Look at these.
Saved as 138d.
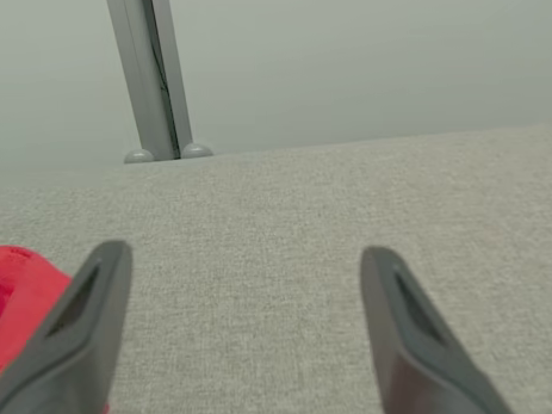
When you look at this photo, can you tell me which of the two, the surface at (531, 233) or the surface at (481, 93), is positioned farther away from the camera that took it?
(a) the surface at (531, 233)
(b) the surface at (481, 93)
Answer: (b) the surface at (481, 93)
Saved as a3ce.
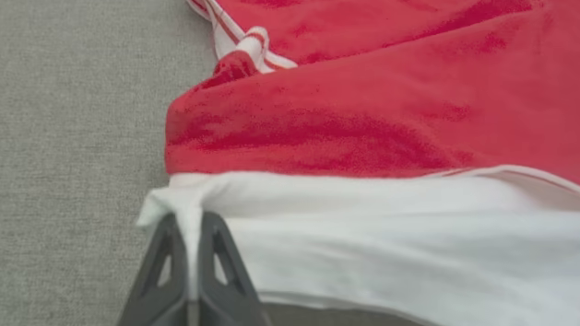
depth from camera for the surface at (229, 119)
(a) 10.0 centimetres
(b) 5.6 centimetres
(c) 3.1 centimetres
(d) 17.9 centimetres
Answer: (d) 17.9 centimetres
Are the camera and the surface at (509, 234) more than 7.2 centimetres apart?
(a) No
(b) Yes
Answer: (b) Yes
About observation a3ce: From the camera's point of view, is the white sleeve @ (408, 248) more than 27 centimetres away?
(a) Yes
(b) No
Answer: (b) No
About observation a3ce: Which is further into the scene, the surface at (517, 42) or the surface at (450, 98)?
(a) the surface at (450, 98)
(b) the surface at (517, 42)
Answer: (b) the surface at (517, 42)
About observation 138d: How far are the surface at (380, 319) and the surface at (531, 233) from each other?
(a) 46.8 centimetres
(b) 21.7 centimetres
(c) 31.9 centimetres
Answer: (b) 21.7 centimetres
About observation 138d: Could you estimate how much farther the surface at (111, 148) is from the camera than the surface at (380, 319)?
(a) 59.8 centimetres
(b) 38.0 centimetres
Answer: (a) 59.8 centimetres
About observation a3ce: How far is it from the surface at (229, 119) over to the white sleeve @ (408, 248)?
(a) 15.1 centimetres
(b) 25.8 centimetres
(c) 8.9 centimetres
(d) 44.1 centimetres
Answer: (c) 8.9 centimetres
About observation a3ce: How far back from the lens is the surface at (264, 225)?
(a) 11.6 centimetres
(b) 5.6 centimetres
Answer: (a) 11.6 centimetres
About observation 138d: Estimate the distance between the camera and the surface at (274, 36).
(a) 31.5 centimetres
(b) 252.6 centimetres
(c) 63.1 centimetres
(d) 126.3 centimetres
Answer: (c) 63.1 centimetres
